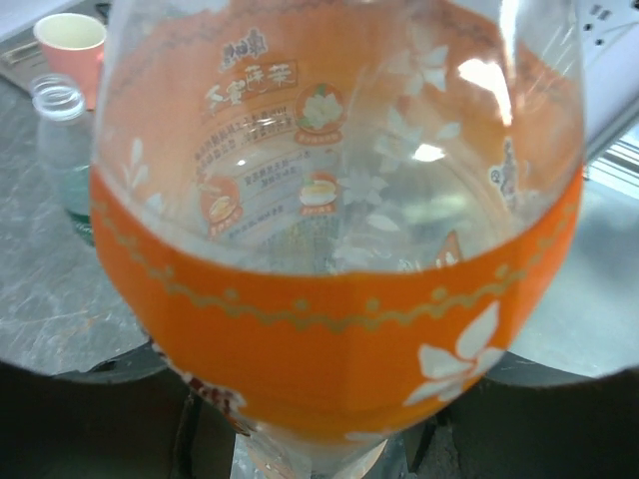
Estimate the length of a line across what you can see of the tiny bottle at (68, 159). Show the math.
Real size ≈ 4.1 cm
Edges: (40, 162), (89, 157)
Size in the image = √((89 - 40)² + (162 - 157)²) = 49 px
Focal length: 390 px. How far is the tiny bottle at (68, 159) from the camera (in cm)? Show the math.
Depth = focal length · real size / size in the image = 390 · 4.1 / 49 = 32.6 cm
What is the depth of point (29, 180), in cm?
48.9
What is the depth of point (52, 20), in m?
0.51
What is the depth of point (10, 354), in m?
0.38
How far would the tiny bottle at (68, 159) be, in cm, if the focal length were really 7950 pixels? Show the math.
Depth = focal length · real size / size in the image = 7950 · 4.1 / 49 = 665.2 cm
